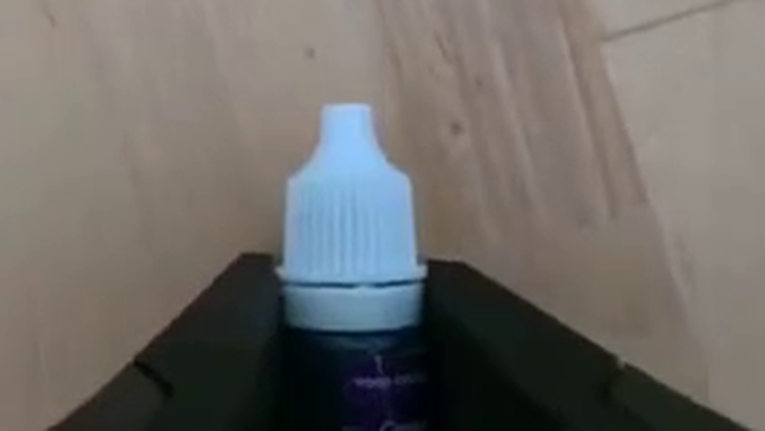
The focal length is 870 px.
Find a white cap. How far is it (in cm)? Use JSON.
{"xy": [348, 189], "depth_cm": 9.4}
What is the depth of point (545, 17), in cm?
10.9
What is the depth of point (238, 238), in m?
0.109
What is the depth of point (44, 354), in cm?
10.9
